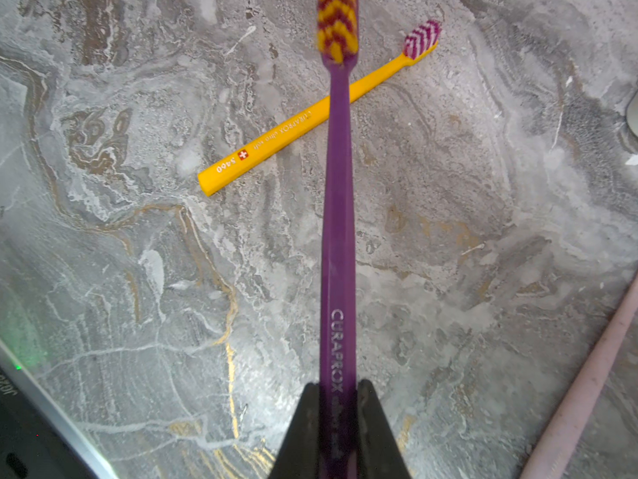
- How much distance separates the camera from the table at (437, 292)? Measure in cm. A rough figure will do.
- About 17 centimetres.
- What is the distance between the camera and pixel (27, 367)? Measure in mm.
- Depth: 191 millimetres.
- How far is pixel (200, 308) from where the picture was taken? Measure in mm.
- Approximately 185 millimetres.
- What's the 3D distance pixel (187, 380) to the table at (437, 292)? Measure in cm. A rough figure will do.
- ~16 centimetres
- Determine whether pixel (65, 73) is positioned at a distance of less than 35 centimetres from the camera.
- yes
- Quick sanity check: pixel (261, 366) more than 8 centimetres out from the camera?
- yes
